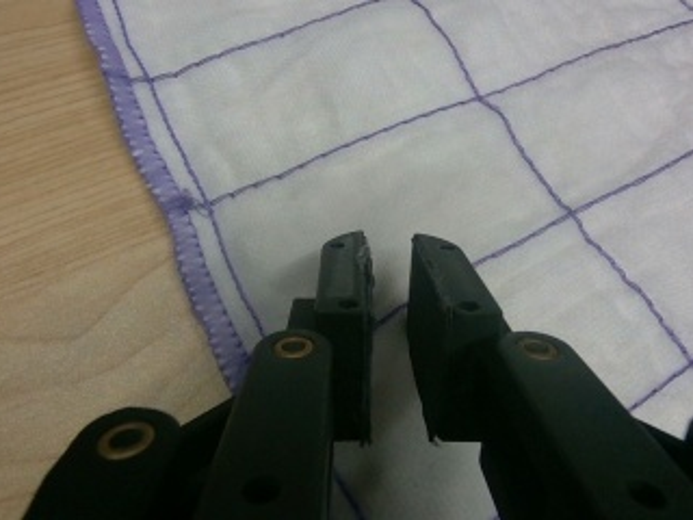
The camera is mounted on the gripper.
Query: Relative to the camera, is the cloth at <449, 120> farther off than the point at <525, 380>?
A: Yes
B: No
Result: A
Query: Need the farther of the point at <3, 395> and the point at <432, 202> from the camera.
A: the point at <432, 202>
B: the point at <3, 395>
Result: A
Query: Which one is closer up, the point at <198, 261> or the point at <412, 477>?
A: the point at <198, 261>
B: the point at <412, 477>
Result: B
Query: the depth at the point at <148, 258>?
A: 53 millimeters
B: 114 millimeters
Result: B
